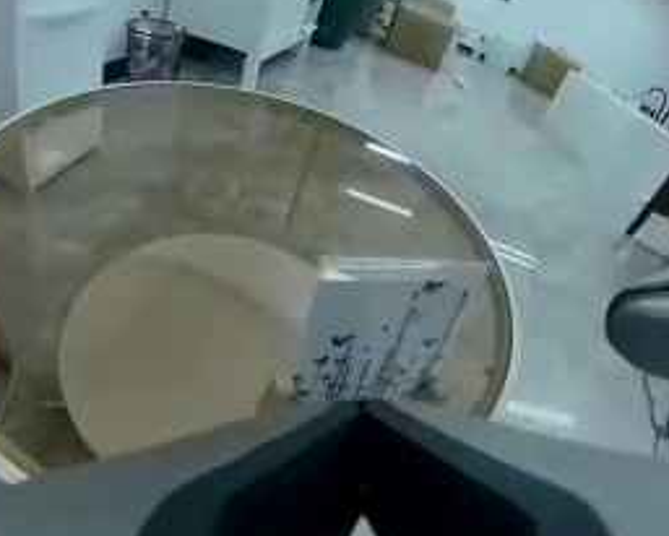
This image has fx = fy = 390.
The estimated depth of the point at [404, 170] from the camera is 0.57 meters.
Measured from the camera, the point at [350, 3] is 2.30 meters away.
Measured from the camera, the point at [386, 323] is 0.19 meters away.
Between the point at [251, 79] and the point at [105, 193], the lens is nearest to the point at [105, 193].
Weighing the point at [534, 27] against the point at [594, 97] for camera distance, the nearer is the point at [594, 97].
